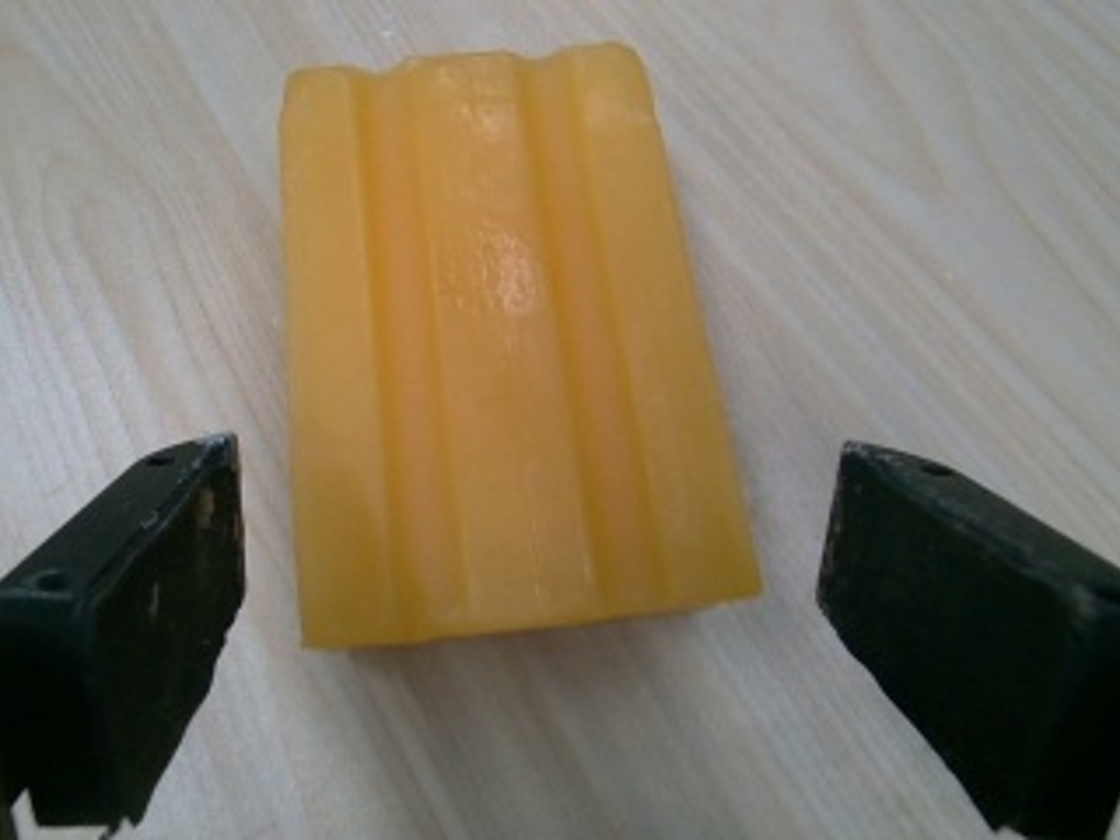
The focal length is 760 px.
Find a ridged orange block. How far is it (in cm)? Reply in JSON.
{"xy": [516, 495], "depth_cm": 12.3}
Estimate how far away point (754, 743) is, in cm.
14.0
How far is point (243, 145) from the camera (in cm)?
17.7
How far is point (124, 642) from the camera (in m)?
0.066
